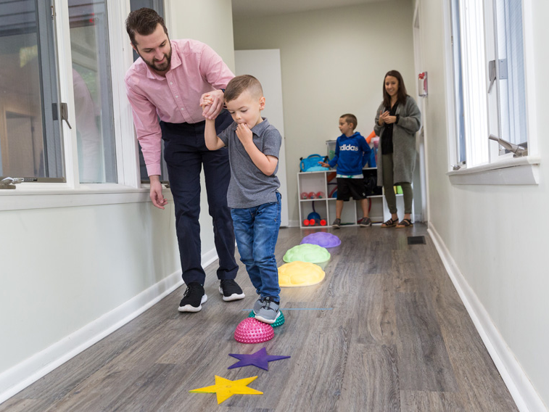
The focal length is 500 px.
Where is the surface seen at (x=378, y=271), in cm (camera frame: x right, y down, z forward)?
(58, 37, 285)

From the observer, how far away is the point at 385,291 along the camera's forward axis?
2.37m

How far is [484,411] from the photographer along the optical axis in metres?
1.18

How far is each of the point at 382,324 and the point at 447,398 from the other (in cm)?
62

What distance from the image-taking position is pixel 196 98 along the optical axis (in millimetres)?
2187

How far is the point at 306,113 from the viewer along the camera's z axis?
5.98 m

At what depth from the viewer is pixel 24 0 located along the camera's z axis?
1662mm

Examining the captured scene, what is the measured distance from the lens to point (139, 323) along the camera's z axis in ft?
6.80

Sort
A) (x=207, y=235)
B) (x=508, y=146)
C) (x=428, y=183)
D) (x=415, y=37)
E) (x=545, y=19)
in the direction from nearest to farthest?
(x=545, y=19)
(x=508, y=146)
(x=207, y=235)
(x=428, y=183)
(x=415, y=37)

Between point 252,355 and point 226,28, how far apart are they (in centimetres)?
320

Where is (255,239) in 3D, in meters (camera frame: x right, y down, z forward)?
(-0.07, 0.13, 1.90)

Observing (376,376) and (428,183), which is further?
(428,183)

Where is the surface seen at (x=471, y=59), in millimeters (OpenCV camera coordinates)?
(848, -632, 2210)

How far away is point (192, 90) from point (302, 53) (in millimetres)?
4083

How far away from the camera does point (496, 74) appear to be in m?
1.58

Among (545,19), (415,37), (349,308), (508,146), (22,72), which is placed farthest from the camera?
(415,37)

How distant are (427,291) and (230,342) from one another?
1031 mm

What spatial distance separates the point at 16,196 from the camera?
1463mm

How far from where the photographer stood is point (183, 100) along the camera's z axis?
218cm

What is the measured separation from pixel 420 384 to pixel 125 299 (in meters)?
1.29

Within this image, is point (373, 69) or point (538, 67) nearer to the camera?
point (538, 67)

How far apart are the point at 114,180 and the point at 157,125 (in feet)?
1.09

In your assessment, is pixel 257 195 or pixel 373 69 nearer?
pixel 257 195
